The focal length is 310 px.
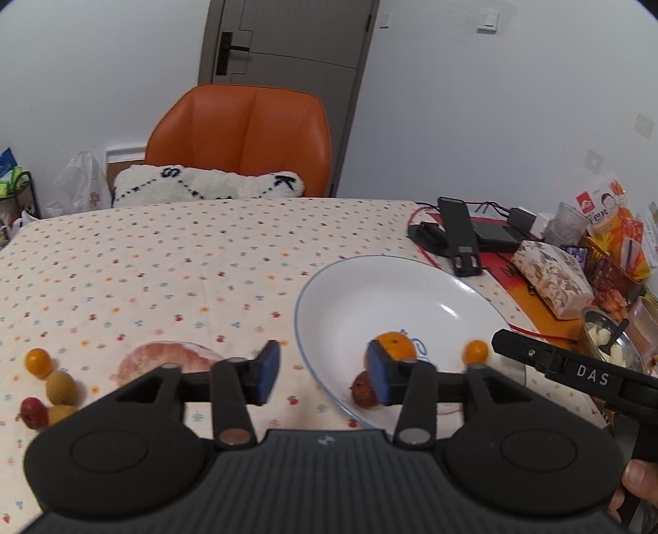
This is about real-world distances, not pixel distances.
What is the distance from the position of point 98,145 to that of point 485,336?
5.753 ft

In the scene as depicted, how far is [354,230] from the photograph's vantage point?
42.9 cm

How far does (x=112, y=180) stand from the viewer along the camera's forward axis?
4.019ft

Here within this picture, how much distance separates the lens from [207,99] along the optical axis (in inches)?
25.37

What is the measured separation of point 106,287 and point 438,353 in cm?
32.8

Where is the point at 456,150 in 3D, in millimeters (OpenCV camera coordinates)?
(487, -462, 994)

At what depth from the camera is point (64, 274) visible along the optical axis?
24.6cm

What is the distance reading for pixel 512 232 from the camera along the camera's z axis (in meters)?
0.524

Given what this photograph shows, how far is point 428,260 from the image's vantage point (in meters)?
0.403

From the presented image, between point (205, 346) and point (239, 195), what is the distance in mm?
484

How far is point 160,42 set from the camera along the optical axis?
97.6cm

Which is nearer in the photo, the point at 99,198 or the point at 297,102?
the point at 297,102

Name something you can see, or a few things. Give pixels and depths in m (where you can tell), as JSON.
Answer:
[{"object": "steel bowl", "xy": [609, 341]}, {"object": "tissue box", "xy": [551, 279], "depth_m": 0.355}, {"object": "dark red fruit", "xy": [363, 395], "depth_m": 0.191}, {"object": "small orange fruit", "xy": [476, 352]}, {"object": "white plate", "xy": [329, 284], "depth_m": 0.271}, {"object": "phone stand", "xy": [459, 234], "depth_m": 0.397}]

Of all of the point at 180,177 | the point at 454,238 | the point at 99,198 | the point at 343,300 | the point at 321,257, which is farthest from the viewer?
the point at 99,198

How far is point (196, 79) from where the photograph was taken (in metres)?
1.184

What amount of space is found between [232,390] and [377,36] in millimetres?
1801

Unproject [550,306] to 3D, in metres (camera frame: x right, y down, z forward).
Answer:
(0.330, 0.046, 0.358)

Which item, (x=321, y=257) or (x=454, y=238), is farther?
(x=454, y=238)
